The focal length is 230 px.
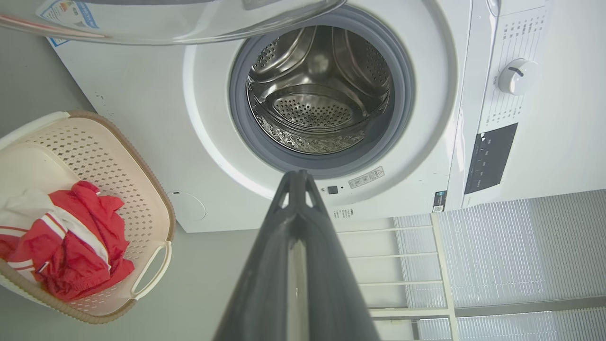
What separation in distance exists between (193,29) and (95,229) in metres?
0.387

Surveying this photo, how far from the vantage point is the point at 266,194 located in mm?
572

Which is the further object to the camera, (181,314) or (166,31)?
(181,314)

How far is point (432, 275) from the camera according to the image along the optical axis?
1.428m

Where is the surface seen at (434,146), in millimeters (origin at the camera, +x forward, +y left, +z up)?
(450, -262, 34)

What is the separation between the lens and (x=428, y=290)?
141.0cm

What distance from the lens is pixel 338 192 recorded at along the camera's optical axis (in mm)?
564

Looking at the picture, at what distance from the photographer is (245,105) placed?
0.470m

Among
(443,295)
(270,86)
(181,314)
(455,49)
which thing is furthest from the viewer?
(443,295)

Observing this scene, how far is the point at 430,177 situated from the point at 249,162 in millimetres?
397

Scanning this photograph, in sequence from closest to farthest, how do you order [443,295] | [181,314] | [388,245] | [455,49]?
[455,49] → [181,314] → [443,295] → [388,245]

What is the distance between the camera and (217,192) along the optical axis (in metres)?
0.583

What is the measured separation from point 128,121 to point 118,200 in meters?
0.167

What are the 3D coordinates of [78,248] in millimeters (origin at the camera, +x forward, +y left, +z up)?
(347, 346, -132)

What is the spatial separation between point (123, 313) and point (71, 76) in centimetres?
47.2

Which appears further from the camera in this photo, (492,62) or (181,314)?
(181,314)

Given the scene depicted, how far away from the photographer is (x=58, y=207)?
1.208 feet

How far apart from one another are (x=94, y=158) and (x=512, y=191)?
0.898m

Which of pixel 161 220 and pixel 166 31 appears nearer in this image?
pixel 166 31

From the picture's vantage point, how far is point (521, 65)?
13.93 inches

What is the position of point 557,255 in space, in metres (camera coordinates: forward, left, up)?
(1.195, -1.420, -0.505)

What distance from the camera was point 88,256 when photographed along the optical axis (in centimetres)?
35.1

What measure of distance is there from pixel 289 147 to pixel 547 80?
19.77 inches
